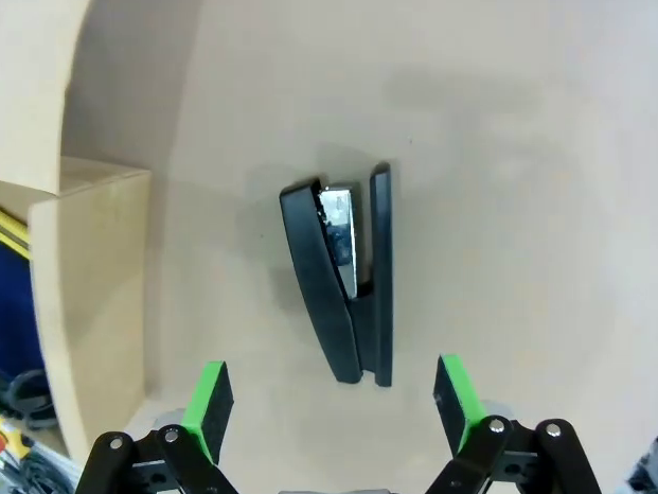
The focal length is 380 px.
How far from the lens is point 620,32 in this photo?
0.159 m

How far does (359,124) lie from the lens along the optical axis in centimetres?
19.6

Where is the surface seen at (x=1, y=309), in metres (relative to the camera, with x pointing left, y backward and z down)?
(0.224, -0.193, 0.041)

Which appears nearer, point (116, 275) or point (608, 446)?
point (116, 275)

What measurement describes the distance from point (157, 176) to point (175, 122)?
3.5 cm

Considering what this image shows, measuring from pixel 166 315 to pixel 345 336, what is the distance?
0.409ft

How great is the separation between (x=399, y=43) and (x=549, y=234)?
13.7 cm

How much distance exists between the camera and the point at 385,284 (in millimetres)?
192

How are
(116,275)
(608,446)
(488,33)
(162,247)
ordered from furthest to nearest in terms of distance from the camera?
1. (608,446)
2. (162,247)
3. (116,275)
4. (488,33)

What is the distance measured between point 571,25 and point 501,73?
6.0 centimetres

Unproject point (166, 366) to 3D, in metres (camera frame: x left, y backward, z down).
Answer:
(0.118, -0.254, 0.086)

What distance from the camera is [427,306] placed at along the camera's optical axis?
0.728ft

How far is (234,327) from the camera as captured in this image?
238 mm

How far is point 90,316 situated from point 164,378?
99 mm

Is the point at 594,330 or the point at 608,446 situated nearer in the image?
the point at 594,330

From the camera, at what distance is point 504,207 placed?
0.201 metres

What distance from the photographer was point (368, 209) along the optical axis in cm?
20.6

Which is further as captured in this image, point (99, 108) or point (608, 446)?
point (608, 446)

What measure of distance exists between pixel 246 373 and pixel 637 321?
0.284 meters

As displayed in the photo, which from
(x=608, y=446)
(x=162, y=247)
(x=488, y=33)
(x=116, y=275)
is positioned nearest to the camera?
(x=488, y=33)

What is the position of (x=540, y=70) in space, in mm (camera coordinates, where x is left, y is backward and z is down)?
(-117, -176, -98)

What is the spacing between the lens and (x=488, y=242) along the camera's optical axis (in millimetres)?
207

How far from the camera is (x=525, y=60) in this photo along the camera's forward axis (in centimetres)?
17.5
